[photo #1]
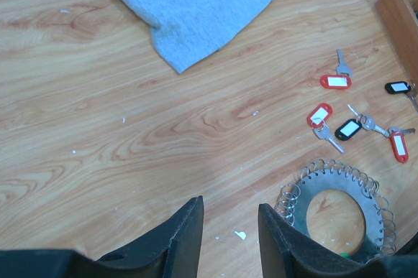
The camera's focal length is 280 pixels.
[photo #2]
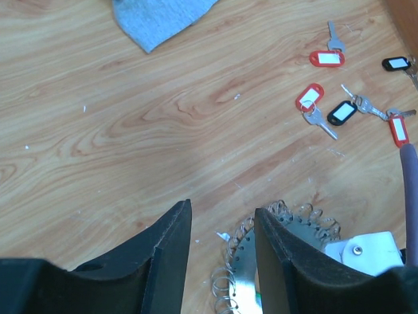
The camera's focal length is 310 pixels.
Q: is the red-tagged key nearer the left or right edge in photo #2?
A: right
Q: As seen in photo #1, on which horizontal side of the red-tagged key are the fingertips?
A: left
